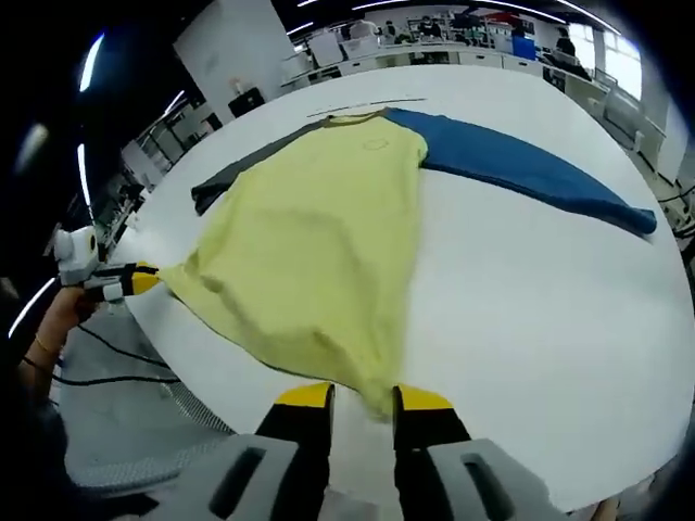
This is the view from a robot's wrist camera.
The estimated distance from the grey sleeve at (234, 173) to the blue sleeve at (521, 167) is 48.5cm.
The grey sleeve at (234, 173) sits 38.1cm from the camera.
The front-to-back separation from pixel (431, 441) back to the blue sleeve at (521, 167) is 12.2cm.
Measured from the camera, pixel (459, 396) is 11.2cm away.
In this photo, of pixel (443, 370) and pixel (301, 214), the more distant one is pixel (301, 214).
Between pixel (226, 118) and pixel (332, 268), the more distant from the lens is pixel (226, 118).
